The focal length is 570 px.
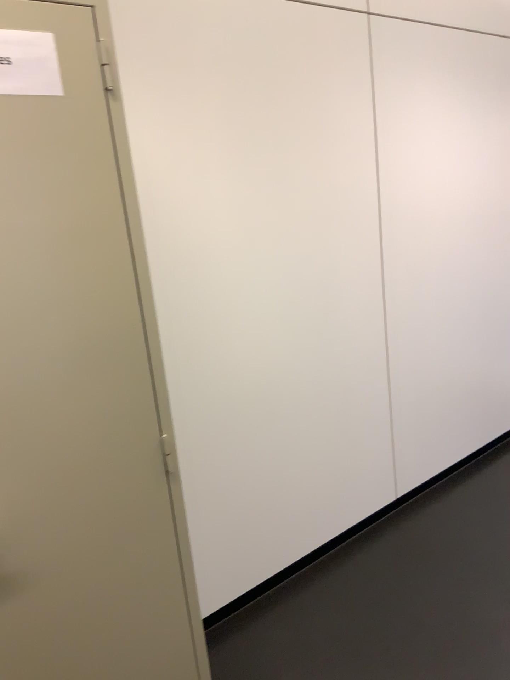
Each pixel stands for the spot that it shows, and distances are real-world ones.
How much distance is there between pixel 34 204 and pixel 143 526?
0.71m

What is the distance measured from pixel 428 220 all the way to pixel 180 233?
1.32m

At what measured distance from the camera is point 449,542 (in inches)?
93.8

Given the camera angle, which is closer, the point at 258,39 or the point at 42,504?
the point at 42,504

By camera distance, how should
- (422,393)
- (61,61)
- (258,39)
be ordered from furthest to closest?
(422,393) → (258,39) → (61,61)

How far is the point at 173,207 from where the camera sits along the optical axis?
176cm

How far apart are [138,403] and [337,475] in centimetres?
142

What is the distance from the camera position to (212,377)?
6.35ft

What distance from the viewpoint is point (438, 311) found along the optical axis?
8.93ft

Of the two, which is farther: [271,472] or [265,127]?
[271,472]

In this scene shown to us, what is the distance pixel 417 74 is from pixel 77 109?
1857 millimetres

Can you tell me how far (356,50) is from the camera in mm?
2186

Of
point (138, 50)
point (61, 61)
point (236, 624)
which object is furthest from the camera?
point (236, 624)

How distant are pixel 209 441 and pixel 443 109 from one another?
1.83 metres

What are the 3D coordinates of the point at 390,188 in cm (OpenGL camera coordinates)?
(58, 61, -241)

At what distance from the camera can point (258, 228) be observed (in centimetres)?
199

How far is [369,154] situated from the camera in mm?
2305

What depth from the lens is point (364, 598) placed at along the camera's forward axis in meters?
2.10

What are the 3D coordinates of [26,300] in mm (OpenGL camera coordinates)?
(-414, 59, -1035)

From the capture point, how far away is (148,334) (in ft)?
3.93

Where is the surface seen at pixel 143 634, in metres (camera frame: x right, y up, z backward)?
(-0.25, -0.68, -1.28)

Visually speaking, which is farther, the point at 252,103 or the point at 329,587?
the point at 329,587

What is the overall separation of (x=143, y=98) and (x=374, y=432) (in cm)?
167
